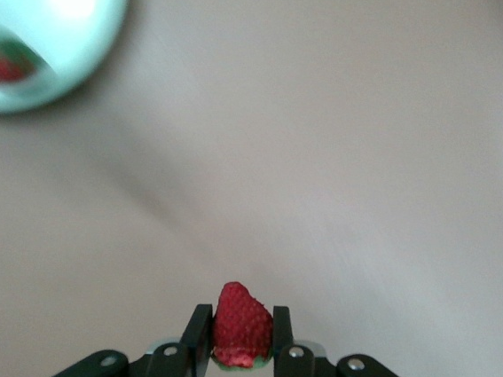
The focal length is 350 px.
Please work out how wide the strawberry near (241, 320) is. Answer in millimeters.
Around 25 millimetres across.
For this image, determine the depth of the strawberry near (241, 320). Answer in millimeters.
Approximately 145 millimetres.
Compute the depth of the plate in camera coordinates. Answer in millimeters.
The plate sits about 239 millimetres away.
